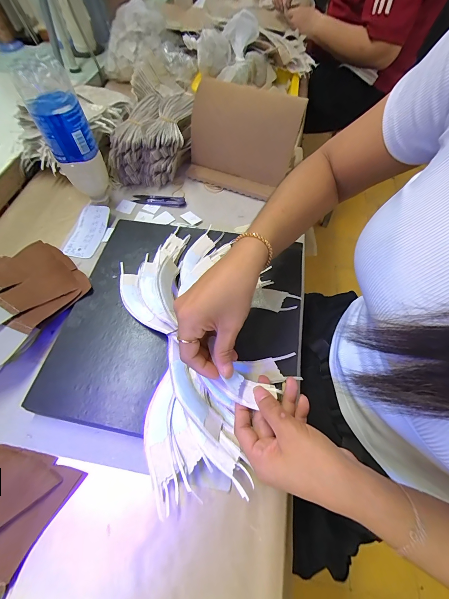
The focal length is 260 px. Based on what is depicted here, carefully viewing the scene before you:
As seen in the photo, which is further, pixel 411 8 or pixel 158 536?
pixel 411 8

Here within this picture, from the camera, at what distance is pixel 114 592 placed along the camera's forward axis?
235 mm

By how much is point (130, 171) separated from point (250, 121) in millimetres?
227

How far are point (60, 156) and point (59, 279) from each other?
0.18 meters

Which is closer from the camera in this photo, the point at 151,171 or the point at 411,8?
the point at 151,171

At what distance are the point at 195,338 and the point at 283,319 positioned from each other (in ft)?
0.51

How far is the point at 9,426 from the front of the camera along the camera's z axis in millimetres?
299

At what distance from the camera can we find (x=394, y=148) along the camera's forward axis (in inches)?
10.08

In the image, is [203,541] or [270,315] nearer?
[203,541]

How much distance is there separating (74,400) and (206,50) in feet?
2.49

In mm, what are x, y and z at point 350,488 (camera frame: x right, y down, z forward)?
(92, 138, 190)

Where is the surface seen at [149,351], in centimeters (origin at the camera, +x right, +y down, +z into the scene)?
(-9.4, 6.5, 32.6)

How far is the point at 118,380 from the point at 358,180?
37.4 cm

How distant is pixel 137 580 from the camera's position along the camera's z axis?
24.0 cm

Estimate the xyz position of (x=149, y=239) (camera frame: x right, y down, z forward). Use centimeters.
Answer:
(-11.9, -9.5, 41.4)

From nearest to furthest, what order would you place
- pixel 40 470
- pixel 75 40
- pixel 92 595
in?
pixel 92 595
pixel 40 470
pixel 75 40

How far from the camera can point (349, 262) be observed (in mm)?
1361

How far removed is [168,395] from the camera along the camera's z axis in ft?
0.96

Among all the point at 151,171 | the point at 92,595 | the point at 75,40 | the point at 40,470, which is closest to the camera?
the point at 92,595

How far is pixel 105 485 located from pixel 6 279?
0.977 feet

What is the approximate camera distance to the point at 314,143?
1.05 meters

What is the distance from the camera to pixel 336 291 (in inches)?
54.67

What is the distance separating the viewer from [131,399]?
0.981 ft
